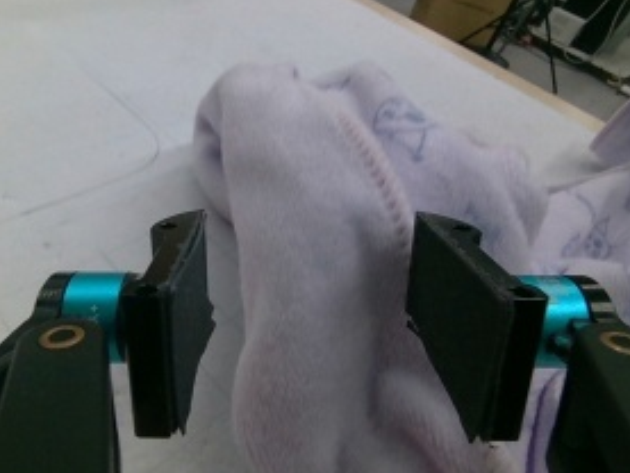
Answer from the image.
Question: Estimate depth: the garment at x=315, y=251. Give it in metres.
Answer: Around 0.103 m.

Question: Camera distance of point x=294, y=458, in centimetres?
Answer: Point x=294, y=458 sits about 9.3 cm away.

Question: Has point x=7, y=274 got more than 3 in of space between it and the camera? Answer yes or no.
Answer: yes

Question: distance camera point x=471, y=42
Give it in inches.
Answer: Looks like 106.3 in.

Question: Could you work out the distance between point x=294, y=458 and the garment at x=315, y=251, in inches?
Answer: About 1.6 in, straight-line.

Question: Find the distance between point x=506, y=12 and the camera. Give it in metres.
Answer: Depth: 2.587 m.

